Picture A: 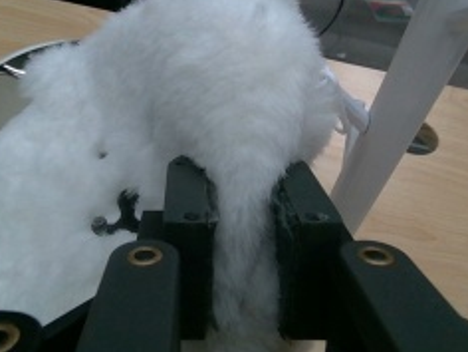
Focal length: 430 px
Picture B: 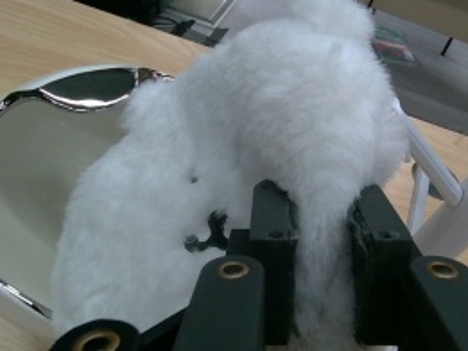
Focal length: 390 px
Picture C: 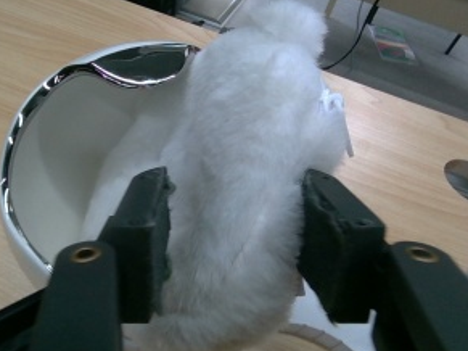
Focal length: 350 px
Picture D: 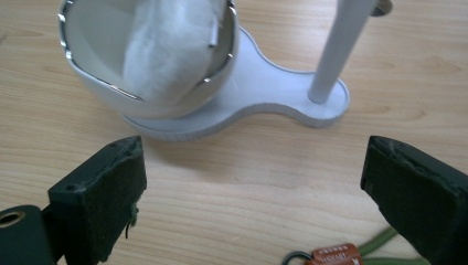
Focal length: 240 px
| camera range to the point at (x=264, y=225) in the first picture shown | 8.9 cm |
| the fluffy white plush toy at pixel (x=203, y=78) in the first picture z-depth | 9.7 cm |
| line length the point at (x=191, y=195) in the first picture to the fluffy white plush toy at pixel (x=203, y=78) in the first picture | 2.9 cm |
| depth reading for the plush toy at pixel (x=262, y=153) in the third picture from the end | 10.1 cm |
